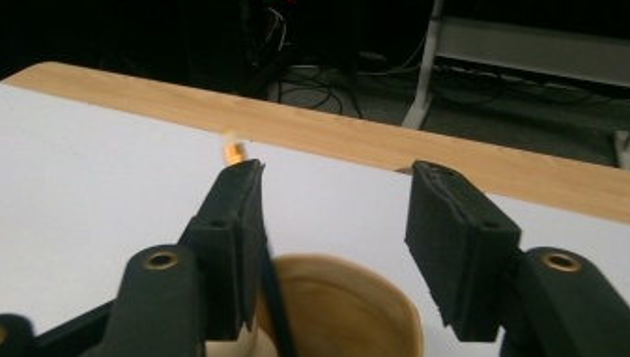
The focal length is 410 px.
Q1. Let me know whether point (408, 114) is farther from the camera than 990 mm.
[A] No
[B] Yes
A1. B

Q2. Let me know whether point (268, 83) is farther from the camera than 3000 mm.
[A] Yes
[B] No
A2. B

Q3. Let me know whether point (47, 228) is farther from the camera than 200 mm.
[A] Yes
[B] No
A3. A

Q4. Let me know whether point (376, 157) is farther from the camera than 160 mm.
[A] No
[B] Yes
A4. B

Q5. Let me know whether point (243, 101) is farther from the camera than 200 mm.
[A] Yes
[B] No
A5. A

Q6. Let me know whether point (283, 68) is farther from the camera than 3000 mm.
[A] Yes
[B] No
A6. B

